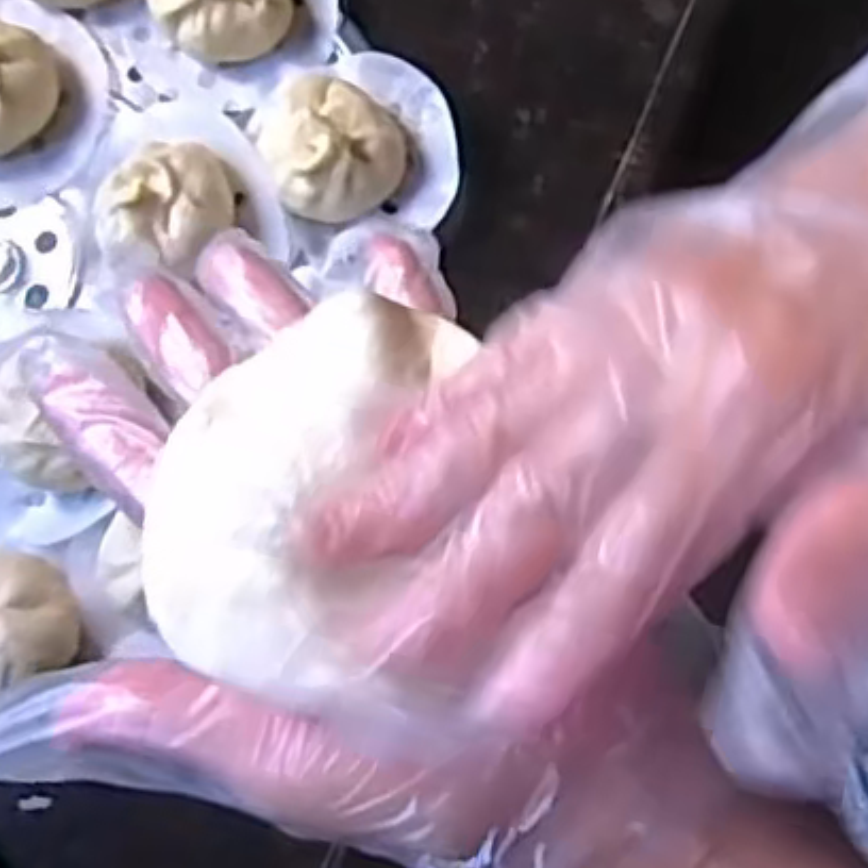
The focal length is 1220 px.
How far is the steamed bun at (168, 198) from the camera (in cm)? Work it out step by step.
Endpoints: (95, 206), (241, 206)
Physical size: about 5.9 cm
Size in pixels = 241 - 95 = 146 px
Depth = focal length * physical size / size in pixels = 1220 * 5.9 / 146 = 49.3 cm
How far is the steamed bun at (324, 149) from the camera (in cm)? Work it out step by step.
Endpoints: (256, 147), (411, 148)
Physical size: about 6.3 cm
Size in pixels = sqrt((411 - 256)^2 + (148 - 147)^2) = 155 px
Depth = focal length * physical size / size in pixels = 1220 * 6.3 / 155 = 49.6 cm
